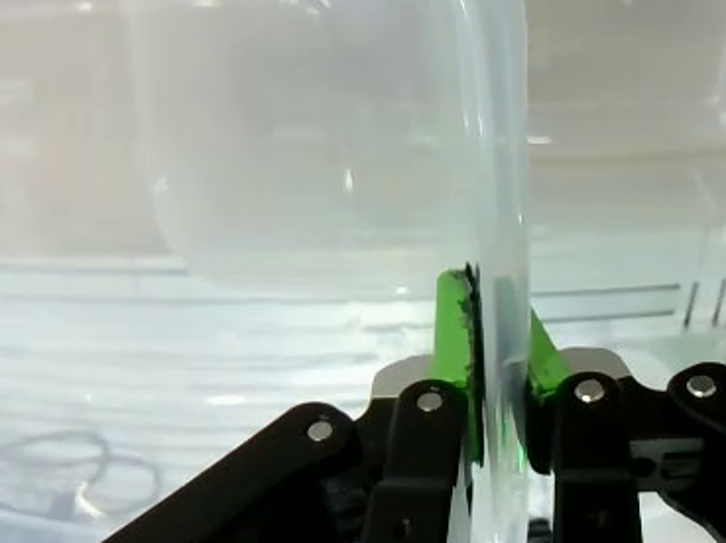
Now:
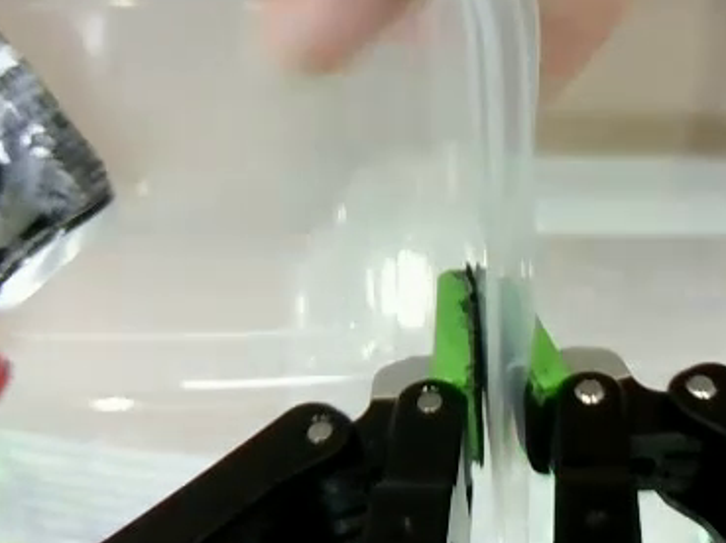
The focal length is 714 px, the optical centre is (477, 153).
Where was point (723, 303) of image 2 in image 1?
[680, 17]
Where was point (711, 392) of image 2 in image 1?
on the gripper
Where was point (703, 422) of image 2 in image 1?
on the gripper
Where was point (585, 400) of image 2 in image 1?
on the gripper
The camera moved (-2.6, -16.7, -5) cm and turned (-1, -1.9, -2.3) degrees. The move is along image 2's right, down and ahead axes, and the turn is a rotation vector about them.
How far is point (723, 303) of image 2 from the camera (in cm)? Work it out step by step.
Match in image 1: (680, 17)
Lens distortion: too large to triangulate
Estimated depth ≈ 41.4 cm
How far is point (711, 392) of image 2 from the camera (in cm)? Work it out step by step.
Match in image 1: it moves with the camera, so can't triangulate
Estimated depth ≈ 10.5 cm
